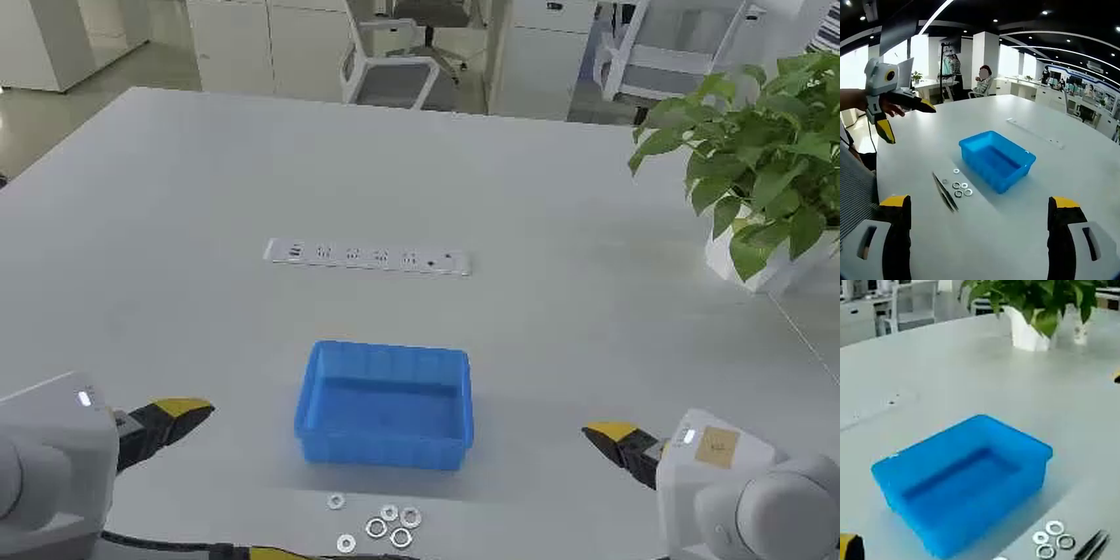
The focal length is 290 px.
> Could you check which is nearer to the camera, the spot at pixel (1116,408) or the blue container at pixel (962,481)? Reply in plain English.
Should be the blue container at pixel (962,481).
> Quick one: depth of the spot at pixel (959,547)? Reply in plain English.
0.250 meters, roughly.
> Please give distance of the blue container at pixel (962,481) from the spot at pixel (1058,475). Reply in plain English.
It's about 0.118 meters.
